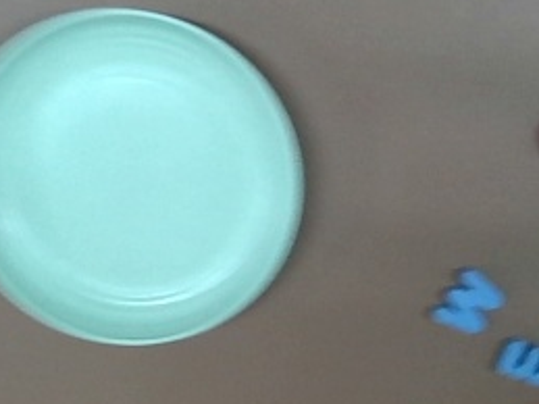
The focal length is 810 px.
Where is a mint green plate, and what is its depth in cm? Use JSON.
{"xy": [123, 163], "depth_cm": 48.0}
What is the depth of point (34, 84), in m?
0.463
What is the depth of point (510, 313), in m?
0.520
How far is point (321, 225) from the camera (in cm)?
50.0
